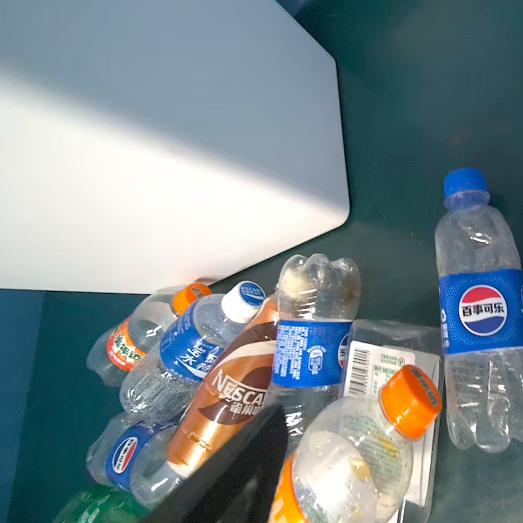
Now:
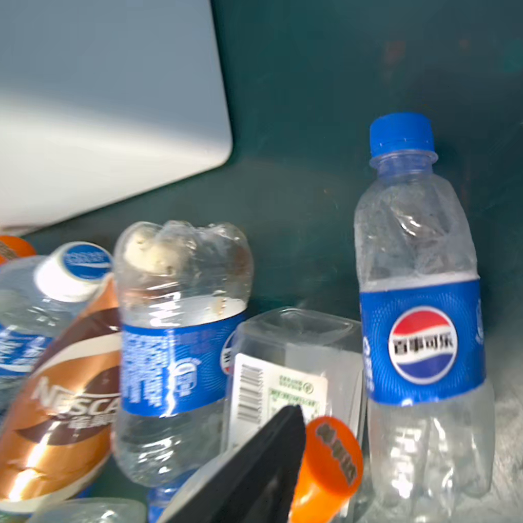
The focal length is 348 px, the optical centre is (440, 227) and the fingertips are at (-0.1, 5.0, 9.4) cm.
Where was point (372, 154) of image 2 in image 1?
[445, 196]
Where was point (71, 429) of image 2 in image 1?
[231, 412]
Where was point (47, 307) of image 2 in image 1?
[225, 326]
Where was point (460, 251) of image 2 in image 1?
[507, 251]
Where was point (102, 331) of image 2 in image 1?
[260, 339]
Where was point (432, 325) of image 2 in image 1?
[489, 297]
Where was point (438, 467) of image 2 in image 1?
[498, 403]
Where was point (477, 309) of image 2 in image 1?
[521, 291]
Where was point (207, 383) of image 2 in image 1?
[329, 368]
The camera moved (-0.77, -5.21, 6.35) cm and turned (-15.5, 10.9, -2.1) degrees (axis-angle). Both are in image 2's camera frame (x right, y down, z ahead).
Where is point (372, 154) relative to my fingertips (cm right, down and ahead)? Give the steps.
Match in image 1: (445, 196)
Lens distortion: small
With the camera's turn undone = (445, 196) rotated by (15.5, -10.9, 2.1) degrees = (379, 94)
Disparity in y = 94 - 154 = -60 px
Pixels from centre = 94 - 227 = -133 px
Depth = (focal length * move down - pixels from centre * move ahead) / disparity = (348 * (-5.21) - (-133) * 6.35) / (-60) = (-1813.08 - (-844.55)) / (-60) = -968.53 / (-60) = 16.1 cm
Right of the camera: about -3.1 cm
Down from the camera: about -3.2 cm
From the fingertips = (right, down, depth) - fingertips = (-3.1, -3.2, 16.1) - (-0.1, 5.0, 9.4) = (-3.0, -8.2, 6.7) cm
Would closing now pinch that exact spot? no
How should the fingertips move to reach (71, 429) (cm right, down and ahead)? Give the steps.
Match in image 1: (231, 412)
Lens distortion: small
With the camera's turn undone = (231, 412) rotated by (15.5, -10.9, 2.1) degrees = (152, 312)
Disparity in y = 312 - 429 = -117 px
Pixels from centre = 312 - 227 = 85 px
Depth = (focal length * move down - pixels from centre * move ahead) / disparity = (348 * (-5.21) - 85 * 6.35) / (-117) = (-1813.08 - 539.75) / (-117) = -2352.83 / (-117) = 20.1 cm
Right of the camera: about -21.4 cm
Down from the camera: about 11.0 cm
From the fingertips = (right, down, depth) - fingertips = (-21.4, 11.0, 20.1) - (-0.1, 5.0, 9.4) = (-21.3, 6.0, 10.7) cm
Would closing now pinch that exact spot? no
